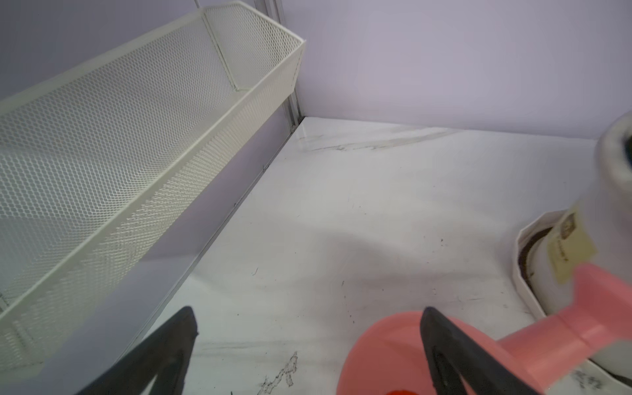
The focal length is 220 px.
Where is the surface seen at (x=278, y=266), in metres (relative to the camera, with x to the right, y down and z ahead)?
(-0.042, 0.089, 0.295)

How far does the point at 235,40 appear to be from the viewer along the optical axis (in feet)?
0.923

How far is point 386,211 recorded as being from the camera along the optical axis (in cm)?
31.2

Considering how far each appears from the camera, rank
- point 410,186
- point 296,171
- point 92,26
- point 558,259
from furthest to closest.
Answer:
point 296,171 → point 410,186 → point 92,26 → point 558,259

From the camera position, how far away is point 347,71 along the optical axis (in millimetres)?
430

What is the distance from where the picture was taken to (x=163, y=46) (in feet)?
0.826

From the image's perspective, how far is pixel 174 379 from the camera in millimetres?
81

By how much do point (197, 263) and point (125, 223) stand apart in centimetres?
22.7

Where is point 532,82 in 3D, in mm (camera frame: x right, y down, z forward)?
(322, -152, 321)

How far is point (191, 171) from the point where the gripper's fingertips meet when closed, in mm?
136

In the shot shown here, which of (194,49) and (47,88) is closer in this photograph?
(47,88)

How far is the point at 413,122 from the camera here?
0.435 metres

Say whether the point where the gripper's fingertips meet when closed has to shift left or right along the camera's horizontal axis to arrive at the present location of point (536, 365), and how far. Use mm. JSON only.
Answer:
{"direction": "right", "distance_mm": 128}

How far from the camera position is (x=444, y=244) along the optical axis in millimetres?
266

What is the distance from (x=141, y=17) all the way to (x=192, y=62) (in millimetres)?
58

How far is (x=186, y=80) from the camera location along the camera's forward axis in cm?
26.7

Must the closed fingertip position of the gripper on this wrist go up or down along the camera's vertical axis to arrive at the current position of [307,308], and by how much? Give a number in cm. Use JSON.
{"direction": "down", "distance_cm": 7.0}

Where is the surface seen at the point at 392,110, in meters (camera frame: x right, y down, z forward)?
(0.164, -0.156, 0.443)

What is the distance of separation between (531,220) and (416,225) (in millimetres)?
126

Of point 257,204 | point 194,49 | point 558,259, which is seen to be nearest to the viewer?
point 558,259

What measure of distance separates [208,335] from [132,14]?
1.113ft

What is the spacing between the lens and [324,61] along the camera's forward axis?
1.431ft

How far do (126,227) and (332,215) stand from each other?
9.50 inches

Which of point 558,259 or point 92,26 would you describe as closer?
point 558,259

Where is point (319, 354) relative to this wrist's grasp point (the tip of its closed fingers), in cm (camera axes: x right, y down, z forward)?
(1.0, 9.9, 12.8)

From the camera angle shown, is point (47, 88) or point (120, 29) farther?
point (120, 29)

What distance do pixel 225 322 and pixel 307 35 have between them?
0.460m
